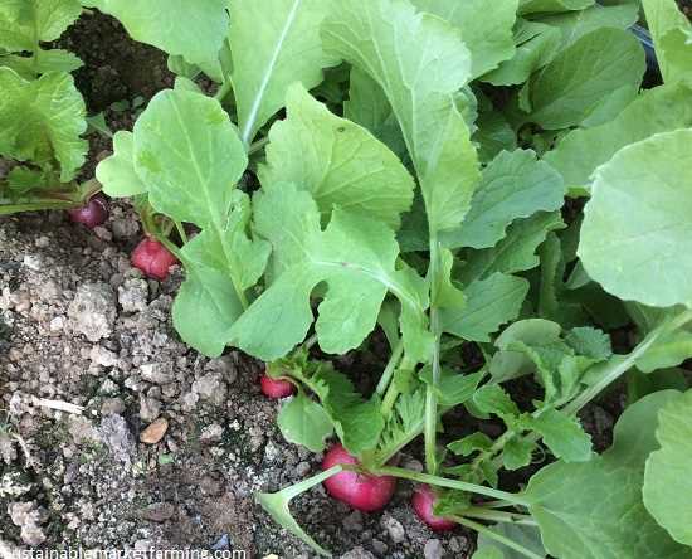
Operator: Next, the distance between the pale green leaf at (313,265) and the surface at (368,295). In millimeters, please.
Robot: Just about 23 mm.
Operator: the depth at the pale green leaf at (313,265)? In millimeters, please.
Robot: It's roughly 430 mm from the lens.
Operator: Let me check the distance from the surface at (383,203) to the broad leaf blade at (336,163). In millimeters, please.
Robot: They're about 23 mm apart.
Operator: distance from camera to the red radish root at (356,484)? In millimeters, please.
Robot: About 471 mm from the camera.
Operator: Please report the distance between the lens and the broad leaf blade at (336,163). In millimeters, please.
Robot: 426 mm from the camera.
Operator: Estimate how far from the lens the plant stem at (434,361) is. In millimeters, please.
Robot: The plant stem at (434,361) sits about 446 mm away.
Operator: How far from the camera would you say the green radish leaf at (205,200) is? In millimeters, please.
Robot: Around 438 mm.
